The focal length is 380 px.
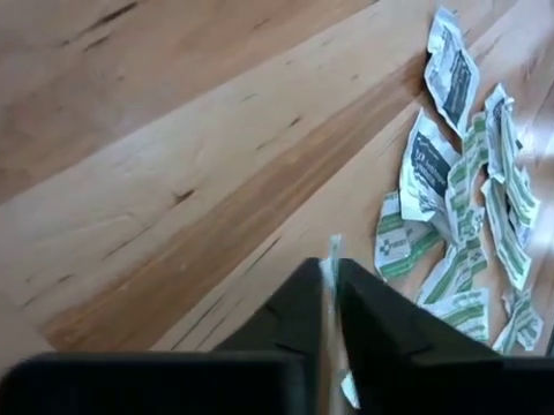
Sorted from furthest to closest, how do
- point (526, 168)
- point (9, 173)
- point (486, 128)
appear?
point (526, 168) → point (486, 128) → point (9, 173)

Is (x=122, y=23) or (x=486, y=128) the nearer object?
(x=122, y=23)

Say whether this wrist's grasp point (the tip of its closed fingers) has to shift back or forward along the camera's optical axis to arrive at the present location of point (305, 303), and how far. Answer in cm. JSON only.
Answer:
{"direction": "back", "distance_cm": 3.6}

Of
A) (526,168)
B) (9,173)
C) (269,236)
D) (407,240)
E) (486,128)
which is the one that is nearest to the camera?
(9,173)

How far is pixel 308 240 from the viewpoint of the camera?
111 mm

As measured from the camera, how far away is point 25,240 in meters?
0.067

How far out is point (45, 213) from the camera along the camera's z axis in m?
0.069

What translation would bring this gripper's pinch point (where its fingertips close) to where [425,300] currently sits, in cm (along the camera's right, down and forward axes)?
(4.9, 2.0, 5.0)

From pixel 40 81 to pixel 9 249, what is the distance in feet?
0.098

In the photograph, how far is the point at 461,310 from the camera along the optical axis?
18.1 centimetres

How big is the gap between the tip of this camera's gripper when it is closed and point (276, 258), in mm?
17

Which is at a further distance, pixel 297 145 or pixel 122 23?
pixel 297 145

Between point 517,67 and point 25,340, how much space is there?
283 millimetres

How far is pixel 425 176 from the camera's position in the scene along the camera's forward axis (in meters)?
0.149

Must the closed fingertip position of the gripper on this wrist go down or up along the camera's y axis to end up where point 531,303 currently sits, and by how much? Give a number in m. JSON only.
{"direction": "down", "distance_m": 0.054}

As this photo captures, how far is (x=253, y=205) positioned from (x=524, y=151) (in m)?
0.236

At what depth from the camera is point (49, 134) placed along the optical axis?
0.224 ft

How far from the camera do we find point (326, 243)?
0.380ft

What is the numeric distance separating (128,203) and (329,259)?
0.064m

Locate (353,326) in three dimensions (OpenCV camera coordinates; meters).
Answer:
(0.017, 0.027, 0.084)

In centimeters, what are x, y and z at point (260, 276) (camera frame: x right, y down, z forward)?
(-0.4, 1.9, 10.2)

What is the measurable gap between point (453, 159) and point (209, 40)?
124 millimetres

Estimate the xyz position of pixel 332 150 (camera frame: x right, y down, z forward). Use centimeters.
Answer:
(1.7, -1.7, 11.4)

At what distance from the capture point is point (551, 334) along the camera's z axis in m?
0.338

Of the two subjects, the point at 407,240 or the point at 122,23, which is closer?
the point at 122,23

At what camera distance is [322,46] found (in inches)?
4.39

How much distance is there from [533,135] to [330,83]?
22.8cm
